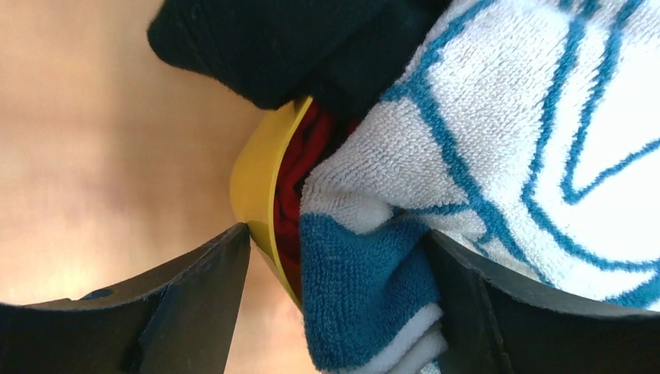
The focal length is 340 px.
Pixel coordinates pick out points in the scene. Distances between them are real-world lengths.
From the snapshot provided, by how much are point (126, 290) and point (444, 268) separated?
0.09m

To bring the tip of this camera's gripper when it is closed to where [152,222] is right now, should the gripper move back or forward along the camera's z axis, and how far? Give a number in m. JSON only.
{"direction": "forward", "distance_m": 0.043}

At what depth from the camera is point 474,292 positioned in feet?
0.29

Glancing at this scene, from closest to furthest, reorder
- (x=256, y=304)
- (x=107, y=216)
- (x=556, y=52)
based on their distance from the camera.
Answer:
(x=556, y=52) < (x=107, y=216) < (x=256, y=304)

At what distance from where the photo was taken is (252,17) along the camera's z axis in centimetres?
9.9

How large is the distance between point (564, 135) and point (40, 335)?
125 mm

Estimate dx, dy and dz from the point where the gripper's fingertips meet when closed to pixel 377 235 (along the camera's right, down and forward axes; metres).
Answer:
(0.015, -0.003, -0.039)

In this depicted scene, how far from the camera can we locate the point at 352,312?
0.334 ft

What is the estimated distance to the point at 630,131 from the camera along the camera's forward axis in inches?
3.90

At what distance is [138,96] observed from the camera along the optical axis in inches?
7.26

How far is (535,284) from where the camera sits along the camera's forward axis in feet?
0.28

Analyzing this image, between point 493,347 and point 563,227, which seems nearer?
point 493,347

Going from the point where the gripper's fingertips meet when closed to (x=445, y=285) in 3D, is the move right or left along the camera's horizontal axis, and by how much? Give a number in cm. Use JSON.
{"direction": "right", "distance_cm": 3.8}

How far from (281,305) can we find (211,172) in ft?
0.34

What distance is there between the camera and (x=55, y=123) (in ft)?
0.55

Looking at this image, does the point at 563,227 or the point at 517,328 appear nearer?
the point at 517,328

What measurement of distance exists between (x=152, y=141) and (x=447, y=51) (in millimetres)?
167

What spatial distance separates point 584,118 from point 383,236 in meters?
0.07

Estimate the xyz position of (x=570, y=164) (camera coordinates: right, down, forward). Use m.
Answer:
(0.072, -0.008, 0.102)

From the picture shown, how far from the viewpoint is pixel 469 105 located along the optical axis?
92mm

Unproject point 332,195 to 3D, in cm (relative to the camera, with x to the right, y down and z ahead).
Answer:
(-0.1, 0.2, 10.5)

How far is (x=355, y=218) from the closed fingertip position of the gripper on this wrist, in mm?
44

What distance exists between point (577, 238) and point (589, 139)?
32 millimetres

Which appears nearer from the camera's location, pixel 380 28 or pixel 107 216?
pixel 380 28

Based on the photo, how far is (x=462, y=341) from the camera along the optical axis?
9.7 centimetres

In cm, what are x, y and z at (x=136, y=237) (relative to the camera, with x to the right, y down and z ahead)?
(-11.3, 2.7, 18.9)

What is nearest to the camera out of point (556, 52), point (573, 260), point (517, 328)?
point (517, 328)
